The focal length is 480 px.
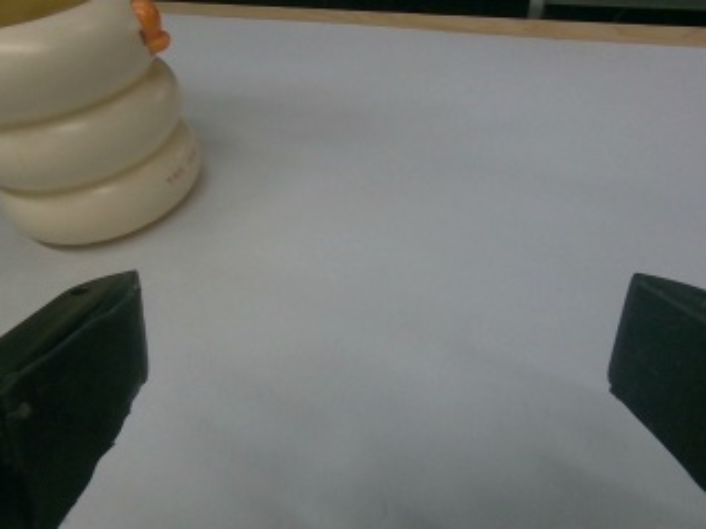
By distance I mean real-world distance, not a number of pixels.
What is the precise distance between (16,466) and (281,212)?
188 mm

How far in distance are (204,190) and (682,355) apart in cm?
22.9

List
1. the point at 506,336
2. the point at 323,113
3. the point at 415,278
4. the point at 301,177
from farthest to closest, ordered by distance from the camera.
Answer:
the point at 323,113 → the point at 301,177 → the point at 415,278 → the point at 506,336

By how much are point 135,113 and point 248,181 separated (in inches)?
2.76

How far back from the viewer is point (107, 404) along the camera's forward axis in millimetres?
72

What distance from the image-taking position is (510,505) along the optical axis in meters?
0.13

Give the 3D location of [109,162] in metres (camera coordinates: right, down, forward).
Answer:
(-0.106, -0.045, 0.202)

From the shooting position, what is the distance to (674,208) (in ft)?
0.71

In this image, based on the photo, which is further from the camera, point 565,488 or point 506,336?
point 506,336

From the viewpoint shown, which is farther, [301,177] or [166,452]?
[301,177]

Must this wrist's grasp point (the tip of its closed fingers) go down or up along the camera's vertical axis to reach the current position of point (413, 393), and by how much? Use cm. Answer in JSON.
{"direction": "down", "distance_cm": 3.6}

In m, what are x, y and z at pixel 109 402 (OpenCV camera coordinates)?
(-0.038, 0.022, 0.073)

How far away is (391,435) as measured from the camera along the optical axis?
150mm

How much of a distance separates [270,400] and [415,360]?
5.2 centimetres

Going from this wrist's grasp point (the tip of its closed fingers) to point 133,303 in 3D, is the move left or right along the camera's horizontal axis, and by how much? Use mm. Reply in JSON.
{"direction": "left", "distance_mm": 40}

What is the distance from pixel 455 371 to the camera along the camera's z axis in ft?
0.54

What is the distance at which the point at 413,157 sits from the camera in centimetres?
26.1

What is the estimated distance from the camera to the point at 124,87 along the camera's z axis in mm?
196

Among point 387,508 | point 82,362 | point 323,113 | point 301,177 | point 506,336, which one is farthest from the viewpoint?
point 323,113

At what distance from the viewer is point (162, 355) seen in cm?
17.9

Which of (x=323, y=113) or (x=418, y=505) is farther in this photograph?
(x=323, y=113)

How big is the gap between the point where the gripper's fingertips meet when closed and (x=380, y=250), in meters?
0.10

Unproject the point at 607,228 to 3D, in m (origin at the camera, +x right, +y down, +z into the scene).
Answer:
(0.108, -0.016, 0.210)

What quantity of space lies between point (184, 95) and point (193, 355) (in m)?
0.24

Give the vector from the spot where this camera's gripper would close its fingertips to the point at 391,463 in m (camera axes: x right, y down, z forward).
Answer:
(0.009, 0.053, 0.031)

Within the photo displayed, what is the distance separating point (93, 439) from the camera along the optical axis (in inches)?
2.72

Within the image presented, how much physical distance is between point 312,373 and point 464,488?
0.06m
